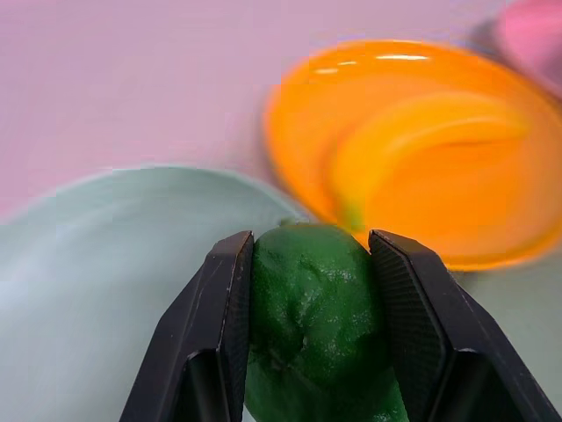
(1) Measure how much further back pixel 484,70 is relative to pixel 205,323.
(A) 95 mm (B) 930 mm (C) 435 mm (D) 204 mm
Solution: (D) 204 mm
(2) What is the distance between pixel 484,70 and pixel 112,175, measured point to point?
(A) 131 mm (B) 280 mm
Solution: (B) 280 mm
(3) For pixel 378,122 and pixel 37,239, how much farther from the camera is the first?
(A) 50 mm (B) 77 mm
Solution: (A) 50 mm
(4) How far away does pixel 367,138 sit from the point where this was shot?
(A) 224 mm (B) 346 mm
Solution: (A) 224 mm
(5) Checking: how far is pixel 350,212 from my camera right now?
(A) 195 mm (B) 95 mm (C) 400 mm
Solution: (A) 195 mm
